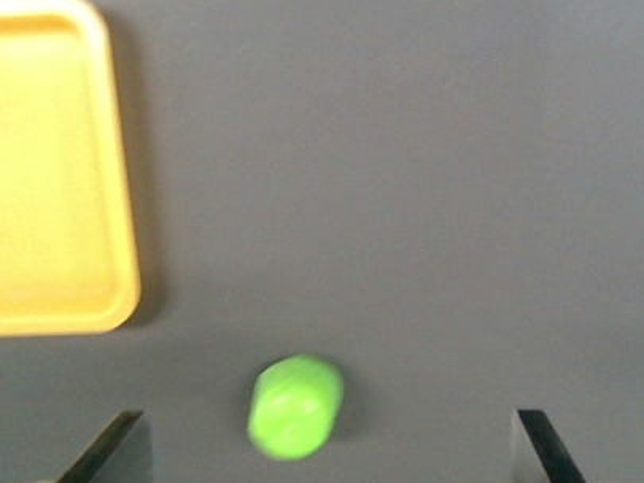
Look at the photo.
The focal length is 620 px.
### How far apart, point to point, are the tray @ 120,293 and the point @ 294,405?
~169 mm

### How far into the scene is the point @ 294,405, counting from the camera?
~483 mm

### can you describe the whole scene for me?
A plain grey surface with a bright green, rounded object on it, a bit blurry. A yellow tray with rounded corners is partly in view at the upper left. Two dark gripper fingertips poke in at the bottom left and bottom right.

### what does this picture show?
A view from a gripper looking down at a grey surface with a rounded green object and part of a yellow tray.

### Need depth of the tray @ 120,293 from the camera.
~513 mm

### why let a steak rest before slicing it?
Resting helps the meat hold on to more of its juices when it's cut.

